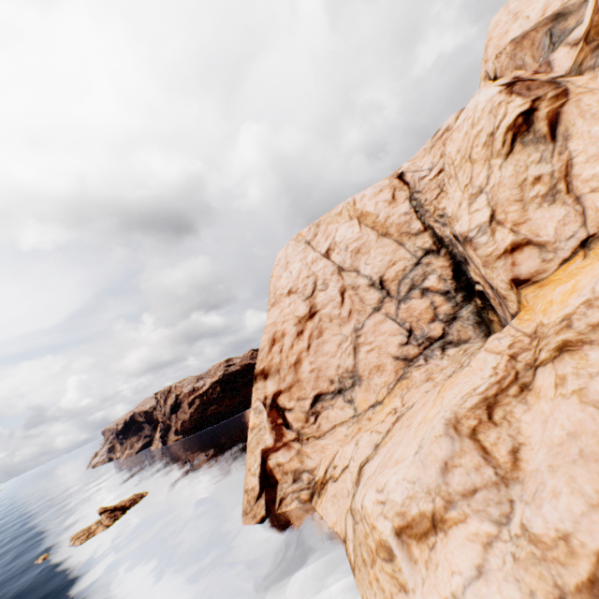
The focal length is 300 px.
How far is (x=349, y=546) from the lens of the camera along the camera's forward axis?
1716 centimetres

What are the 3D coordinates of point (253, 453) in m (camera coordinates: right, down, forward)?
(-4.70, 15.61, 30.38)

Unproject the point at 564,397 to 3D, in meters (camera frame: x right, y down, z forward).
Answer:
(9.09, 3.35, 10.27)

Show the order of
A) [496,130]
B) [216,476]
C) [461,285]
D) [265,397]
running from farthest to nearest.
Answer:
[216,476] → [265,397] → [461,285] → [496,130]

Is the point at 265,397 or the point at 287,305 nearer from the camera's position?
the point at 265,397

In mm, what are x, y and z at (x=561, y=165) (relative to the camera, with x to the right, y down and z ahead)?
(13723, -7045, 15711)

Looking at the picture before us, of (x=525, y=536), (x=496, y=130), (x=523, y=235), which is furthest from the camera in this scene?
(x=496, y=130)

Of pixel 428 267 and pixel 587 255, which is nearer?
pixel 587 255

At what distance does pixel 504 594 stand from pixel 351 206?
3609 centimetres

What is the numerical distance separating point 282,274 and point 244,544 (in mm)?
30703

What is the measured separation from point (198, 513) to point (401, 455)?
1086 inches

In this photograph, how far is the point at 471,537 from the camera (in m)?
9.91

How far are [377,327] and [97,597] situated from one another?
34.0 meters

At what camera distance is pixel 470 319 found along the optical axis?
2745 centimetres

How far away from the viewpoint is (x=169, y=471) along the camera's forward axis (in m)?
55.3

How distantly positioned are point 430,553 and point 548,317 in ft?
34.7

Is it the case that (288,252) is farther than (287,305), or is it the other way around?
(288,252)

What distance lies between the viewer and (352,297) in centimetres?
3628

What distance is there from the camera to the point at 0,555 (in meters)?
49.5

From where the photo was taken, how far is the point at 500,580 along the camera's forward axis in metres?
8.64

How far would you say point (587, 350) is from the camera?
10.4 m

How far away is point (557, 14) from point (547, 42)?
3231mm

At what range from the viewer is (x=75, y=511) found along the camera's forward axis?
5659cm
